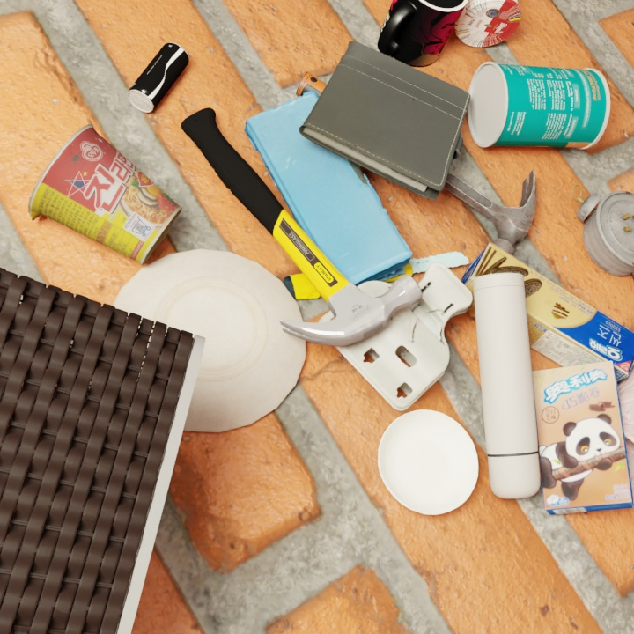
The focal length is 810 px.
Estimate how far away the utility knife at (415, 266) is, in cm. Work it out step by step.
Opposite edges: (287, 289), (468, 263)
True span across the view ≈ 19.8 cm
Span in the image = sqrt((468 - 287)^2 + (289 - 263)^2) = 183 px
Depth = focal length * true span / span in the image = 810 * 19.8 / 183 = 87.6 cm
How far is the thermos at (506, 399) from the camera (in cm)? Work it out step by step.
Opposite edges: (497, 273), (516, 499)
True span across the view ≈ 23.0 cm
Span in the image = sqrt((516 - 497)^2 + (499 - 273)^2) = 227 px
Depth = focal length * true span / span in the image = 810 * 23.0 / 227 = 82.1 cm
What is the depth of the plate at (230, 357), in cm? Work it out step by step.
Opposite edges: (170, 254), (263, 417)
True span across the view ≈ 18.0 cm
Span in the image = sqrt((263 - 170)^2 + (417 - 254)^2) = 188 px
Depth = focal length * true span / span in the image = 810 * 18.0 / 188 = 77.6 cm
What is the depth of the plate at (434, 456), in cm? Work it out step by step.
Opposite edges: (427, 409), (428, 516)
True span across the view ≈ 10.5 cm
Span in the image = sqrt((428 - 427)^2 + (516 - 409)^2) = 107 px
Depth = focal length * true span / span in the image = 810 * 10.5 / 107 = 79.5 cm
